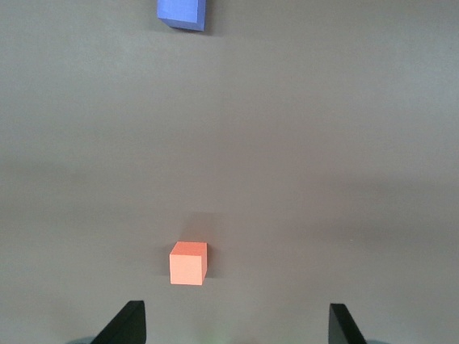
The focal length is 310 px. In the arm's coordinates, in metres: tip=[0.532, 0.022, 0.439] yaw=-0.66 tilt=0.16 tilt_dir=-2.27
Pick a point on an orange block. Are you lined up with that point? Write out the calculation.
Orange block: pixel (187, 263)
Going straight down, the gripper lands at: (253, 163)
Offset right in the image: about -0.127 m
Offset up in the image: about -0.181 m
Image right, in the arm's axes = (cos(yaw), sin(yaw)) = (cos(-0.66), sin(-0.66)) = (0.790, -0.613)
Image up, in the arm's axes = (-sin(yaw), cos(yaw)) = (0.613, 0.790)
Move = offset right * image right + offset up * image up = -0.127 * (0.790, -0.613) + (-0.181) * (0.613, 0.790) = (-0.211, -0.065) m
New position = tip + move = (0.532, 0.022) + (-0.211, -0.065) = (0.321, -0.043) m
Length of the move = sqrt((-0.211)^2 + (-0.065)^2) = 0.221 m
Lined up (within 0.02 m)? 0.221 >= 0.02, so no
